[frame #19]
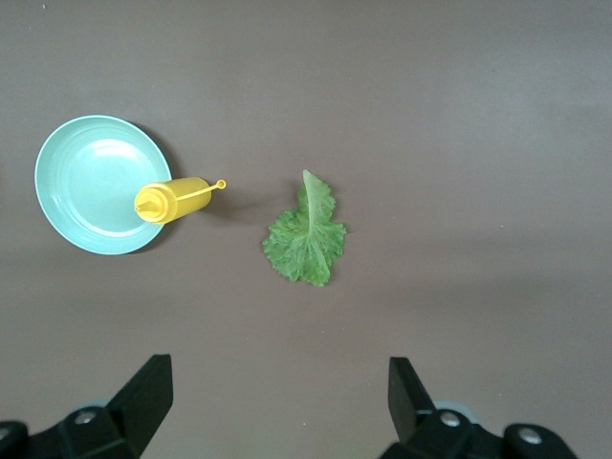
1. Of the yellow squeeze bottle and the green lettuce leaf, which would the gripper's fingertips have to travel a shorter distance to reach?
The yellow squeeze bottle
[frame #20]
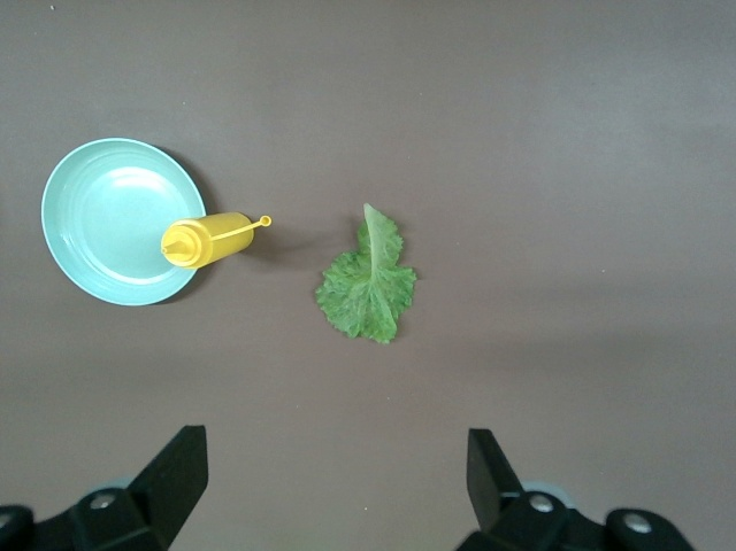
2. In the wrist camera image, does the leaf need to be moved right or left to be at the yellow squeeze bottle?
Left
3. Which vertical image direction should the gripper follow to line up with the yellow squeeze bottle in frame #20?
Up
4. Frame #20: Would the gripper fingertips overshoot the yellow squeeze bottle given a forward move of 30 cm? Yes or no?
Yes
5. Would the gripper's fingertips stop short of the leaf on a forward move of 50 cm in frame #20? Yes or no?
No
